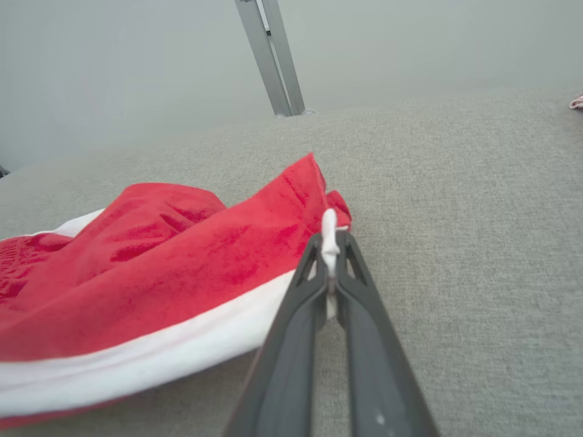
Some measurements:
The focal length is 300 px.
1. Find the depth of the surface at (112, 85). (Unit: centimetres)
About 75 cm.
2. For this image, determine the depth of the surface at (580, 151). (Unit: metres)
About 0.20 m.
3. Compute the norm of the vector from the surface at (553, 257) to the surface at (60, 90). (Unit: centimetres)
About 103 cm.
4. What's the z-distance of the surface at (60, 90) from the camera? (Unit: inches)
About 31 in.
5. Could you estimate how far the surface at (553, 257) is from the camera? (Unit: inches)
About 6 in.
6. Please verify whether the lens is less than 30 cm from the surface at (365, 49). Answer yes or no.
No.
